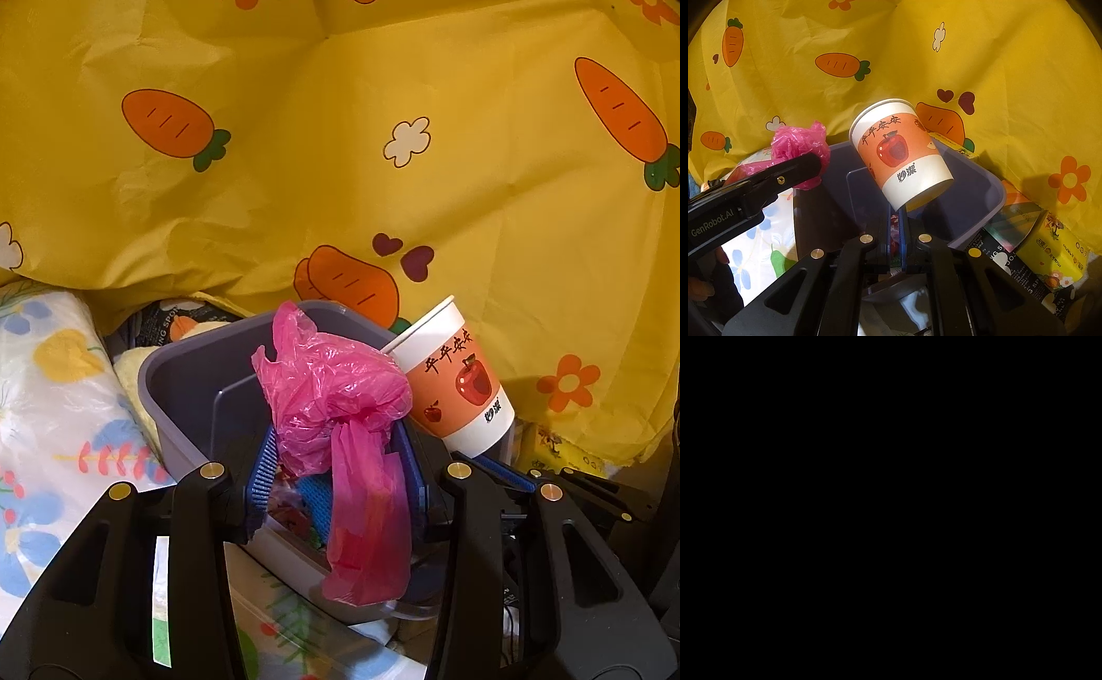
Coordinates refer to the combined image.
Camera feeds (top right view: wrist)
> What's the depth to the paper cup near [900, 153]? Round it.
11 centimetres, roughly.
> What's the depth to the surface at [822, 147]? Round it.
11 centimetres, roughly.
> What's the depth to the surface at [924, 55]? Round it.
30 centimetres, roughly.
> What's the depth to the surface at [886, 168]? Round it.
11 centimetres, roughly.
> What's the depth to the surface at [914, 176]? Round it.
10 centimetres, roughly.
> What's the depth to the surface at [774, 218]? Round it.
23 centimetres, roughly.
